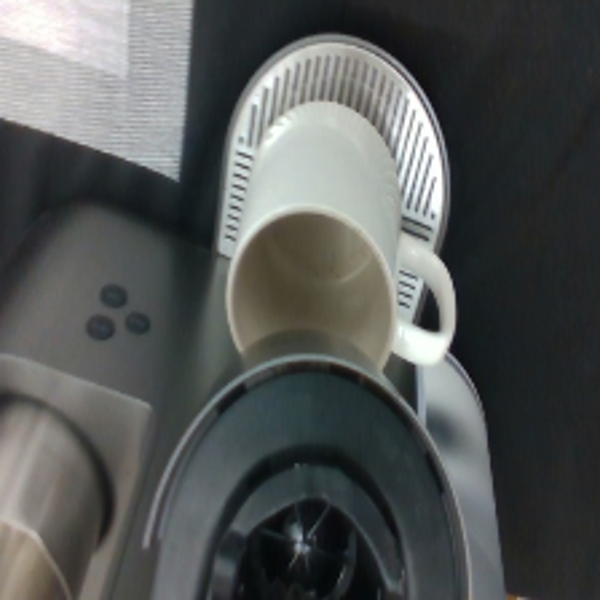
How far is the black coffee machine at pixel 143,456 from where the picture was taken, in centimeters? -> 36.5
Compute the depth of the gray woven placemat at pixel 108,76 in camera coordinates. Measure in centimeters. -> 44.8
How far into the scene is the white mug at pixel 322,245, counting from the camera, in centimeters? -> 44.4
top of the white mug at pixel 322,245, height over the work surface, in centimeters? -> 11.0
